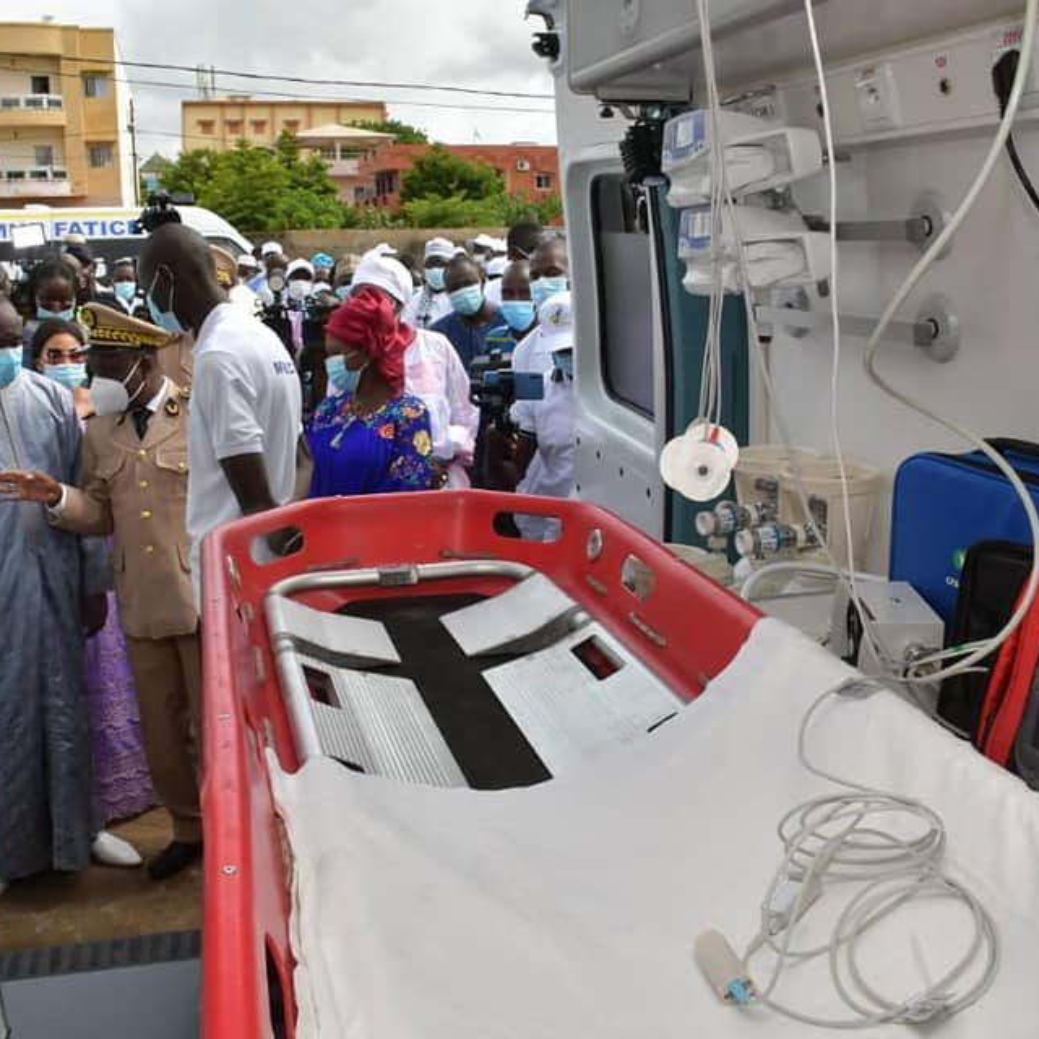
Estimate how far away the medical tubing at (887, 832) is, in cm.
121.2
